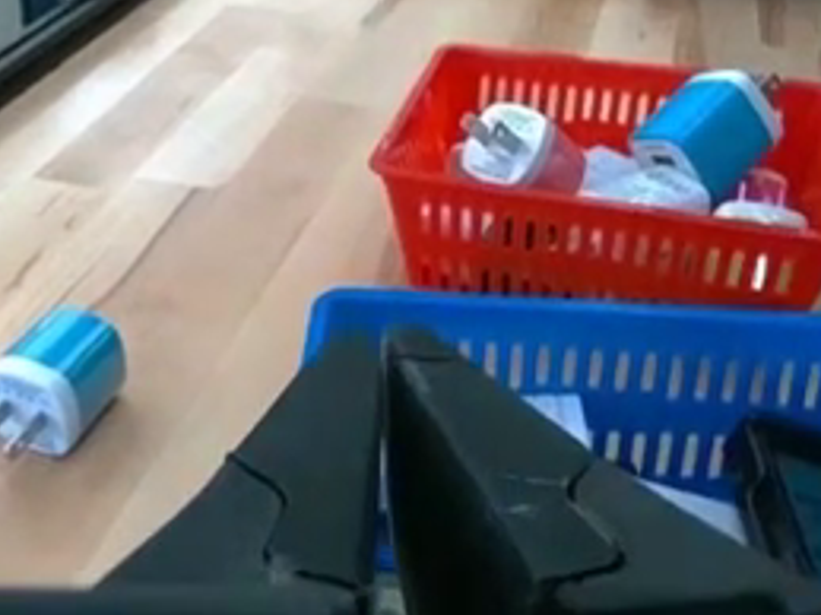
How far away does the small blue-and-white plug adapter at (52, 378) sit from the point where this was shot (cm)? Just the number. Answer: 30.0
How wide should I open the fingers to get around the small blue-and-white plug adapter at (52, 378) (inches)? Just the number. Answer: 1.9
